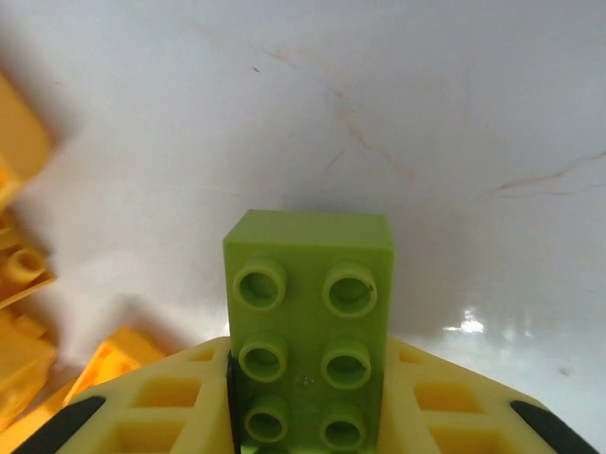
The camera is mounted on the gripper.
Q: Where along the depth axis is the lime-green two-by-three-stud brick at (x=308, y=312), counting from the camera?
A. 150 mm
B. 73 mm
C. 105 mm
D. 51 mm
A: B.
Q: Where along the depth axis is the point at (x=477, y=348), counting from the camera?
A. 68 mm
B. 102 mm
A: B.
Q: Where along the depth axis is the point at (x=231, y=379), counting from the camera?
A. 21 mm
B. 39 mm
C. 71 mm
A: C.
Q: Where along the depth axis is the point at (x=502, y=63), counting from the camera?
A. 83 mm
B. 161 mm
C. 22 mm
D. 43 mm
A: A.
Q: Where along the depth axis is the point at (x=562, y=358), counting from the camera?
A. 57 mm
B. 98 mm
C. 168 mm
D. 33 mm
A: B.
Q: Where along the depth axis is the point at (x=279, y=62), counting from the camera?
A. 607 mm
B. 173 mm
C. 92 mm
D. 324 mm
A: C.
